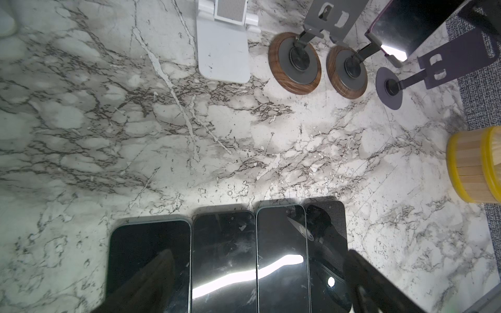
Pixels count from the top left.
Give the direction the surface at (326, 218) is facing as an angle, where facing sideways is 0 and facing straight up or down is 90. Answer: 87°
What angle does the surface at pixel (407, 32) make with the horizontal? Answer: 50°
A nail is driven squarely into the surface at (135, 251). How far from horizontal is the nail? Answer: 89°
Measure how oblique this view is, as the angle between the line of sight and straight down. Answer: 21°
